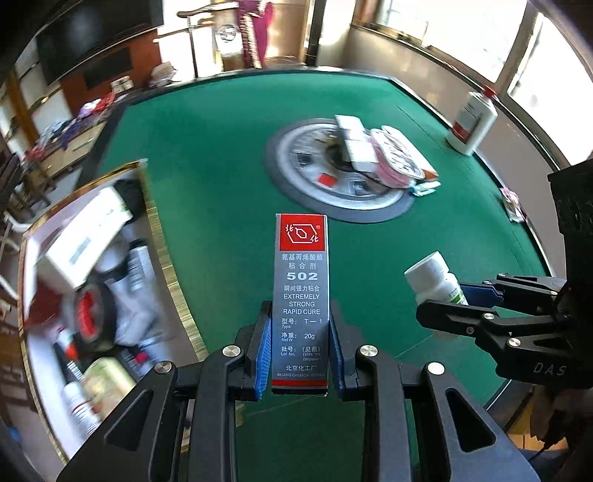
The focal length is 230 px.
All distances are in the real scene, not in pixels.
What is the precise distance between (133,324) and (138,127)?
0.40 metres

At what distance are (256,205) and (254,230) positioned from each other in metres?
0.03

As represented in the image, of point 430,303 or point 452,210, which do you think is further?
point 452,210

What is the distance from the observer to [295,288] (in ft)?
0.36

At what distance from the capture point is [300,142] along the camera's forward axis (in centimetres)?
31.8

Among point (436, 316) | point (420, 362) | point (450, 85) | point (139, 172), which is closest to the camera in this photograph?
point (436, 316)

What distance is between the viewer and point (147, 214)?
214 millimetres

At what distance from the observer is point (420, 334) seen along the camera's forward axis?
204mm

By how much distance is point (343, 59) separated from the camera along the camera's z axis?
138.9cm

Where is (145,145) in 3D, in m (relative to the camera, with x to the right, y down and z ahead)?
(-0.263, -0.185, 0.299)

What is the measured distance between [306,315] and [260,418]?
0.433ft

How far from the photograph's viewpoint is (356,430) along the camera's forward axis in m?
0.16

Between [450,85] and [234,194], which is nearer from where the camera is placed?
[234,194]

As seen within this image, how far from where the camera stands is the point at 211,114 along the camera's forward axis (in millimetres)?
346

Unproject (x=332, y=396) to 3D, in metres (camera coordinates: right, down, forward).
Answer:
(0.032, 0.129, 0.172)

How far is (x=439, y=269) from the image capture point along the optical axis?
13.0 cm

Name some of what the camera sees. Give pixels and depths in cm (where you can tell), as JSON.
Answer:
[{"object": "gold-rimmed tray", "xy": [168, 269], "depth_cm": 17.5}, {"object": "red cap", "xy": [489, 92]}, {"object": "round tabletop", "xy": [222, 156], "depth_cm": 29.2}, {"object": "white box", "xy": [356, 145], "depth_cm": 27.8}, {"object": "pink pouch", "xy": [397, 159], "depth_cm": 27.8}]

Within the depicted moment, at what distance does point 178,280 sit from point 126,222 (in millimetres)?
99
